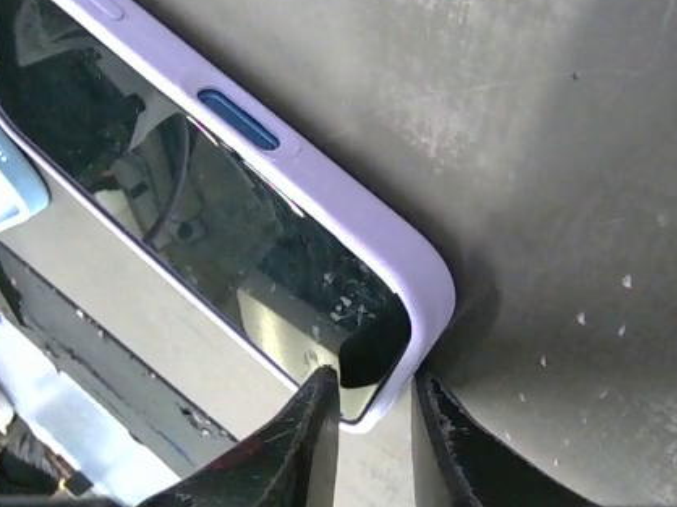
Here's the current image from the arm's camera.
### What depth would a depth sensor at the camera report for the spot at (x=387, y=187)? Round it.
5 inches

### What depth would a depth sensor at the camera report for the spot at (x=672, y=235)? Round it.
3 inches

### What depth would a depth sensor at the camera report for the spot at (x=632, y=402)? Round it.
4 inches

